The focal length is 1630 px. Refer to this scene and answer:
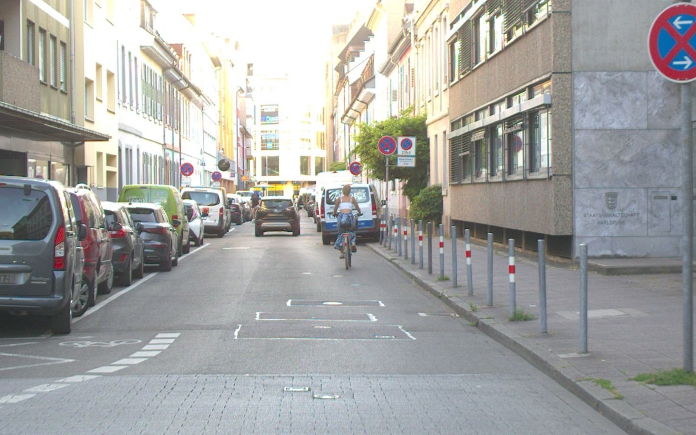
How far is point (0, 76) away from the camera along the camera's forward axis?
113ft

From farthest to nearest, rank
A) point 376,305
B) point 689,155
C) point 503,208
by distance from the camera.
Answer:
point 503,208
point 689,155
point 376,305

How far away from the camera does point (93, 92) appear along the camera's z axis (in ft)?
158

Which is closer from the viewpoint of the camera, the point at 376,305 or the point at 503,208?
the point at 376,305

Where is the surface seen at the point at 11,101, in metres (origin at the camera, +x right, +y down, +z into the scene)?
(-6.16, -2.11, 29.69)

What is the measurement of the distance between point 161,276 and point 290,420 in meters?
19.9

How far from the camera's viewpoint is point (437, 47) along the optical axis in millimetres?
63923

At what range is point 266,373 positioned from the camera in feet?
46.7

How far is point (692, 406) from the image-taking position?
1143 cm

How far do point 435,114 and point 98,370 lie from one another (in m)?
47.0

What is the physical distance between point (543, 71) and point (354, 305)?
12327 millimetres

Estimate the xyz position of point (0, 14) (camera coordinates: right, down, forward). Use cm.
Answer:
(-843, -489, 3936)

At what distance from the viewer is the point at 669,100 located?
3057cm

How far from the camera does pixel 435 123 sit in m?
60.9

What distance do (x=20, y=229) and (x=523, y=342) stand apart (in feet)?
18.9

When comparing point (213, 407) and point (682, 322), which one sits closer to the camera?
point (213, 407)

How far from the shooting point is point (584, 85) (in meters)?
30.7

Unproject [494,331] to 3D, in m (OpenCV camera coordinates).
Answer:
(1.73, 1.33, 19.24)

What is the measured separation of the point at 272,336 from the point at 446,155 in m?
41.4

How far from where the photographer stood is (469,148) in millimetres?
51176

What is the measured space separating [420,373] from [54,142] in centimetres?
2896

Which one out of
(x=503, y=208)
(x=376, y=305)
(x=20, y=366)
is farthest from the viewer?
(x=503, y=208)

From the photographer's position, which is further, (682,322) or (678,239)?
(678,239)
